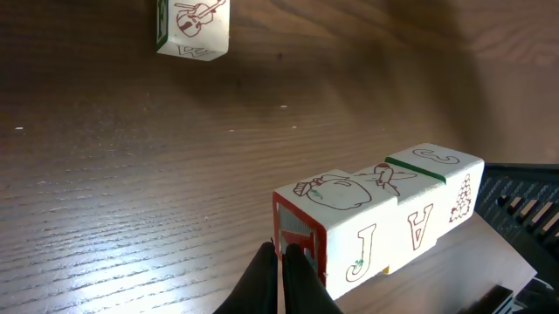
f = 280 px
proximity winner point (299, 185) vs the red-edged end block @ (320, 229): the red-edged end block @ (320, 229)
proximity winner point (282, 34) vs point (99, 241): point (99, 241)
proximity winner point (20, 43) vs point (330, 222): point (330, 222)
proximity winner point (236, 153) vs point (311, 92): point (236, 153)
